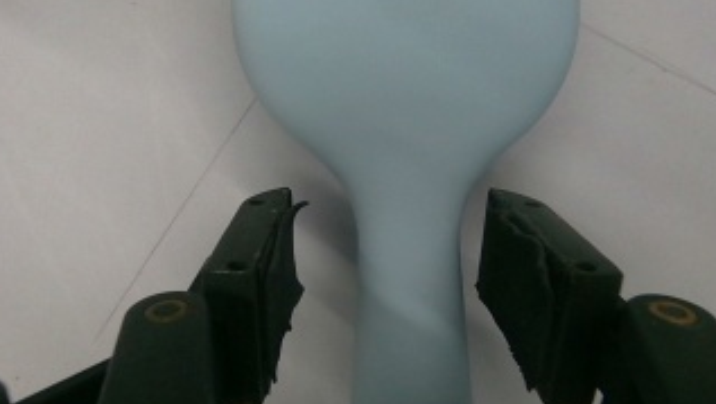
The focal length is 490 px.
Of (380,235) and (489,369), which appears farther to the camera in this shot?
(489,369)

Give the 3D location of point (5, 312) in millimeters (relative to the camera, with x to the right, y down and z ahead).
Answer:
(-87, 27, 118)

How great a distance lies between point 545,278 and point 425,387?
0.026m

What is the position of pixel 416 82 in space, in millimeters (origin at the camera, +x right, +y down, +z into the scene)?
(10, -20, 85)

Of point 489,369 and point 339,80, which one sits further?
point 489,369

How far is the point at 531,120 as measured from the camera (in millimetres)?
92

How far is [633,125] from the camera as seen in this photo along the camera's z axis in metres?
0.129

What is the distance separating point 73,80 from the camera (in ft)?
0.424

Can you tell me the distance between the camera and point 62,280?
0.392ft

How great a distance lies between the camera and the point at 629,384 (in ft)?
0.208

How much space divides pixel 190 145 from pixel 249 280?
0.067 m

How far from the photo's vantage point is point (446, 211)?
0.090 meters

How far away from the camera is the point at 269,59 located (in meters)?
0.097

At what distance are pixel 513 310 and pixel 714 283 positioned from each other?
7.0cm

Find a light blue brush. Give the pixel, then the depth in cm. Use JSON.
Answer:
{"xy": [407, 116], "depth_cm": 8.5}

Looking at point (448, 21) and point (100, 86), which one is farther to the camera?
point (100, 86)

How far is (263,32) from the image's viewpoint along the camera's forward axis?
9.6 cm

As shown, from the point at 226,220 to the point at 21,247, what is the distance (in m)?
0.052
